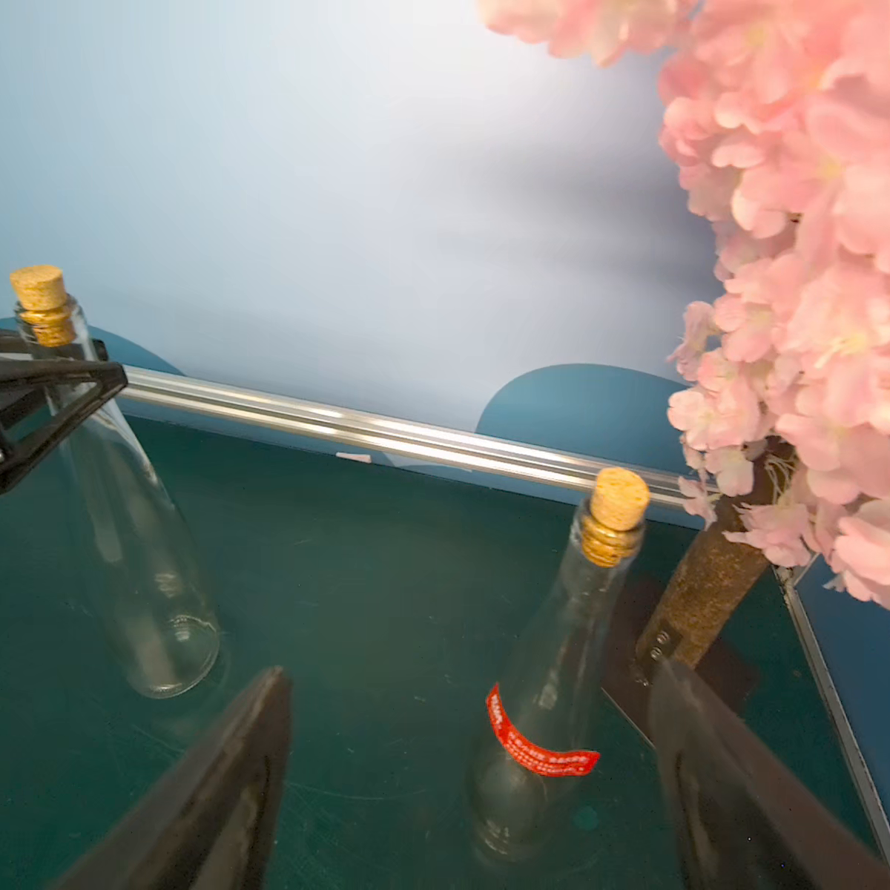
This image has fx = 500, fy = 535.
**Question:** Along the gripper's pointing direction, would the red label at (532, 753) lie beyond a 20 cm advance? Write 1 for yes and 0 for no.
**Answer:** 0

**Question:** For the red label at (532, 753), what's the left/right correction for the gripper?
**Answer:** 0.039 m to the right

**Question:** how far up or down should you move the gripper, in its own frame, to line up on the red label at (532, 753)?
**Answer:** 0.198 m down

